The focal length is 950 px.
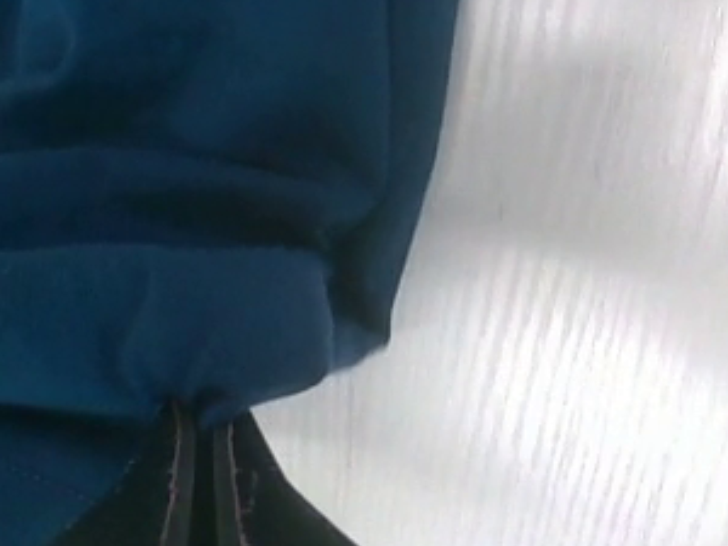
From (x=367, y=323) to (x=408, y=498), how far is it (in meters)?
0.052

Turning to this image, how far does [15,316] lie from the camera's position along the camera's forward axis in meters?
0.160

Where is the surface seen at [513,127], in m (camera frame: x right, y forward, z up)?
(0.033, 0.225, 0.033)

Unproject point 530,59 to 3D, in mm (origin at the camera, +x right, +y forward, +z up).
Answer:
(36, 223, 48)

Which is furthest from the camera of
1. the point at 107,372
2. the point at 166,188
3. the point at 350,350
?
the point at 350,350

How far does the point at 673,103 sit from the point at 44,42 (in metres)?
0.148

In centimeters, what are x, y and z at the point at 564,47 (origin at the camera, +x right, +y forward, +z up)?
(4.4, 22.1, 5.0)

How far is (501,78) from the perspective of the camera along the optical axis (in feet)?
0.736

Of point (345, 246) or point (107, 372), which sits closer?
point (107, 372)

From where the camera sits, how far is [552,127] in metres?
0.224

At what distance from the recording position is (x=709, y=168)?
0.219 metres

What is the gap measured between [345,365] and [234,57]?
0.255ft

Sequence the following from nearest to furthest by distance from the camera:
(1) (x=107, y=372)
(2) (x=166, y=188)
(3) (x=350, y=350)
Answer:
(1) (x=107, y=372) → (2) (x=166, y=188) → (3) (x=350, y=350)

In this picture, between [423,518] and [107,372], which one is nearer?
[107,372]

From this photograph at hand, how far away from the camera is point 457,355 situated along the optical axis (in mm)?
238

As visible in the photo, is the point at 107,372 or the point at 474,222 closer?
the point at 107,372

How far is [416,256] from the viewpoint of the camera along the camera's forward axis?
0.237 metres

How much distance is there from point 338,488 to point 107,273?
0.383 ft

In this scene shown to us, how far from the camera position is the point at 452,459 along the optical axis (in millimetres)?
245

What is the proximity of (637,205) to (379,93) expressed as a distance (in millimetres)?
62

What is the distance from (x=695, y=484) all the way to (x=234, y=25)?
0.150 m

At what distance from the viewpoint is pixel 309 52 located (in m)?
0.214

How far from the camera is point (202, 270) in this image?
16.3cm
